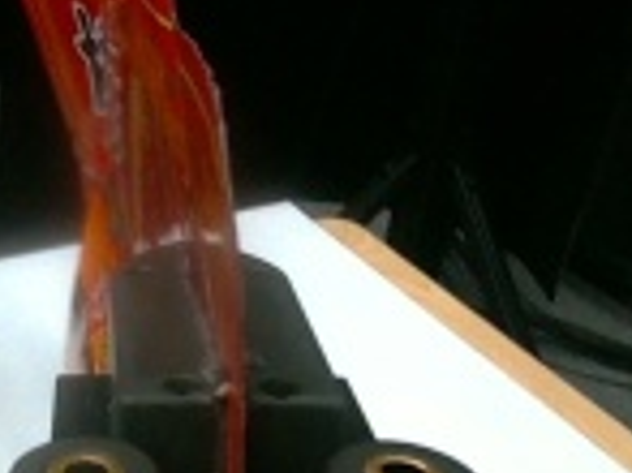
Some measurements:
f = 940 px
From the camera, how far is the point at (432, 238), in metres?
1.791 metres
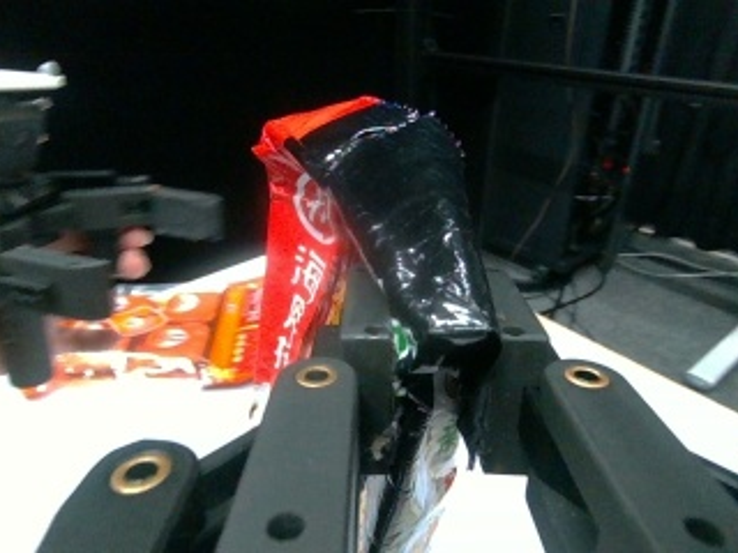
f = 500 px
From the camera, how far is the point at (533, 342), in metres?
0.079 metres
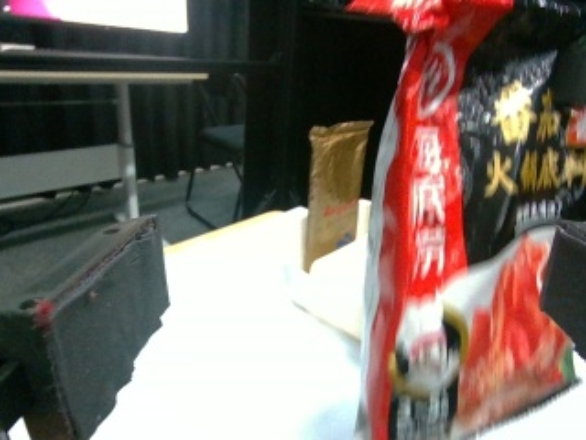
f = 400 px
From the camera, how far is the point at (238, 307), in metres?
0.437 metres
